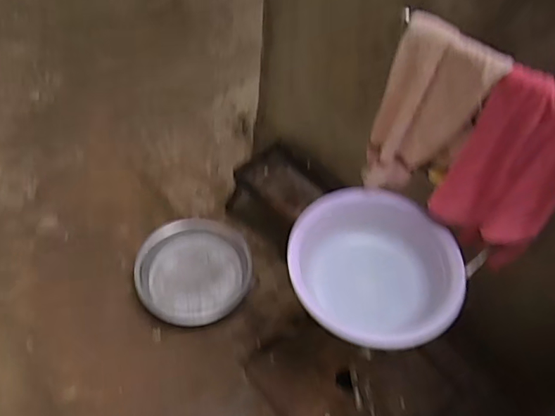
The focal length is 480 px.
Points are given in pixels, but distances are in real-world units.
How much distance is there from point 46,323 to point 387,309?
3.780 feet

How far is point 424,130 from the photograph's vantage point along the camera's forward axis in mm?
946

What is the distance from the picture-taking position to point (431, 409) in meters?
1.441

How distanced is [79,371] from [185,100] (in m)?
1.317

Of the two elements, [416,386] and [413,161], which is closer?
[413,161]

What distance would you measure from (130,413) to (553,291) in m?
1.173

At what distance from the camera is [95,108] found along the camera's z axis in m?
2.195

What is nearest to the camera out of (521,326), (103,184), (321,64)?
(521,326)

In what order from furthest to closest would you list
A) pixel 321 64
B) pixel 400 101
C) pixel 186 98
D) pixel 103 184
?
1. pixel 186 98
2. pixel 103 184
3. pixel 321 64
4. pixel 400 101

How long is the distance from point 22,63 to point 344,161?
189.3cm

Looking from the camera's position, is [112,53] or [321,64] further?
[112,53]

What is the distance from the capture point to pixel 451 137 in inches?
36.27

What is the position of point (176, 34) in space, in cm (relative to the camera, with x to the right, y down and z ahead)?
(-55.4, -94.7, 261.6)

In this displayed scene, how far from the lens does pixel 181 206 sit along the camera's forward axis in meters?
1.912

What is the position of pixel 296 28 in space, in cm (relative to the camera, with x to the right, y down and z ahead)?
(5.5, -53.3, 144.0)

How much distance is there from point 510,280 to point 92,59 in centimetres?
220.4

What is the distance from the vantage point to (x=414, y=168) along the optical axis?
102.9cm

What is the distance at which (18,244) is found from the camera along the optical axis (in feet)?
5.776

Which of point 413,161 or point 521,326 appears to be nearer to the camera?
point 413,161

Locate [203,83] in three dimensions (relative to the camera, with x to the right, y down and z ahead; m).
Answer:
(-0.372, -0.624, 2.414)

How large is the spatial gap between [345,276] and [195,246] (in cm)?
77.7

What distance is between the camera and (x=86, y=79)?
2.374 metres

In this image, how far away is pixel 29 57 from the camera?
248.9cm
